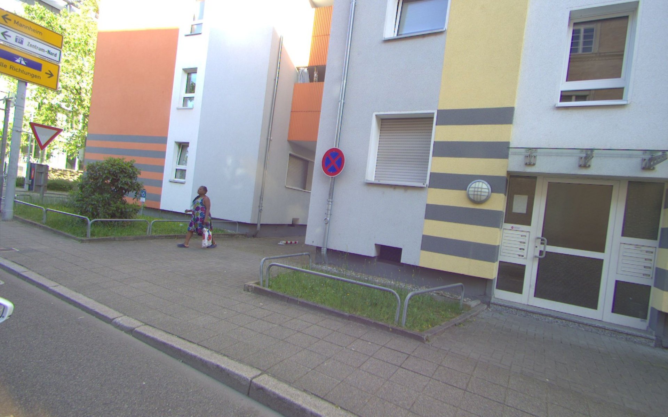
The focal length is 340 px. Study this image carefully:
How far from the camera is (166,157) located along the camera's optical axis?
13.7 meters

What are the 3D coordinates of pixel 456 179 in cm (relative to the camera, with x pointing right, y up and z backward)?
(214, 66, -605)

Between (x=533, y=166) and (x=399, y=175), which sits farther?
(x=399, y=175)

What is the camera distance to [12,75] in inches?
360

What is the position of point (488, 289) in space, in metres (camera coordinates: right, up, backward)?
(2.61, -1.18, -5.85)

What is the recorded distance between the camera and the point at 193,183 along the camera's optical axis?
13.1 meters

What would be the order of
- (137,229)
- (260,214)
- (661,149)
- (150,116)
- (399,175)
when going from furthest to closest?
(150,116)
(260,214)
(137,229)
(399,175)
(661,149)

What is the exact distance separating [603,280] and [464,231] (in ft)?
6.99

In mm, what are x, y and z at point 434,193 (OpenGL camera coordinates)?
(1793, 424, -6248)

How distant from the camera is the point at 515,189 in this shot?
19.6ft

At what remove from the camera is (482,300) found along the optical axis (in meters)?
5.91

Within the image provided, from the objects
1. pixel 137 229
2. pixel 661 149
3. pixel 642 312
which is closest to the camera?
pixel 661 149

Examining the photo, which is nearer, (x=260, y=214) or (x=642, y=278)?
(x=642, y=278)

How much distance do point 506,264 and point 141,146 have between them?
1442 centimetres

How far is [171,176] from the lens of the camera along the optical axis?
536 inches

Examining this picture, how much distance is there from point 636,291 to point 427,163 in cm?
376

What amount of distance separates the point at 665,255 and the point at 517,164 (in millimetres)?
2281

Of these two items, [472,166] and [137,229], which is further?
[137,229]

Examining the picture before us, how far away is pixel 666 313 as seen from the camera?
15.4ft

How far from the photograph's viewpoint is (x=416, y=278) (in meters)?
5.84

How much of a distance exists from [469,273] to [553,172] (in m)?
2.02

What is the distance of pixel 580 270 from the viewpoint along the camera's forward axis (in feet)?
17.9

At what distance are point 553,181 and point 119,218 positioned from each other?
10.4 m
